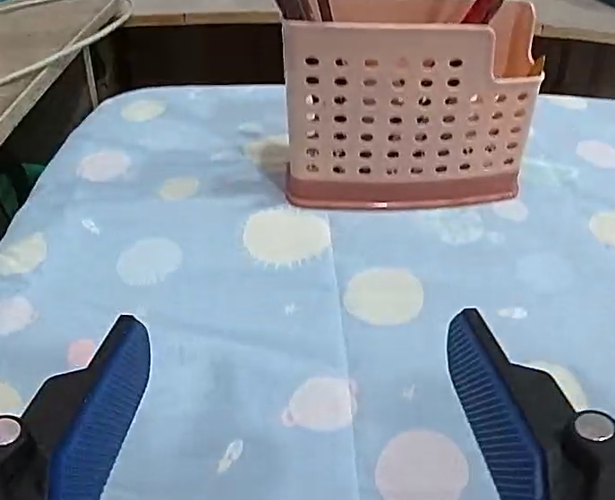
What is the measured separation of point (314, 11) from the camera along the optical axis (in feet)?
1.140

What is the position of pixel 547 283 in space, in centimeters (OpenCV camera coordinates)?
(16.2, 2.6, 35.0)

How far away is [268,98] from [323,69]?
20.8 cm

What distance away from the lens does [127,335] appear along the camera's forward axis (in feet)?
0.351

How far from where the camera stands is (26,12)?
59.0cm

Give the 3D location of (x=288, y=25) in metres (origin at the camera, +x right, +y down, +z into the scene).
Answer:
(-0.011, -0.139, 0.321)

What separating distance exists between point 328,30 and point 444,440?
0.813ft

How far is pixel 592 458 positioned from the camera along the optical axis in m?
0.069

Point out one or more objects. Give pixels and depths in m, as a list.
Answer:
- caddy [408,108]: 0.358 m
- worktop [608,274]: 0.352 m

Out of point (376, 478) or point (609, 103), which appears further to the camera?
point (609, 103)

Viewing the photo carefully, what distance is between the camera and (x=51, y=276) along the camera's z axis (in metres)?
0.353

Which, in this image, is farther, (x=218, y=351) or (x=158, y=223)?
(x=158, y=223)

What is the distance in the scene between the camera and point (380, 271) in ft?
1.191

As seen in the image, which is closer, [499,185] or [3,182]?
[499,185]

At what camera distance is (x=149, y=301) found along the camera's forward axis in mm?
342

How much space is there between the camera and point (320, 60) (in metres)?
0.336

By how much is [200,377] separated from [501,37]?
32.7cm

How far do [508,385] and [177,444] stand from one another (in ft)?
0.731
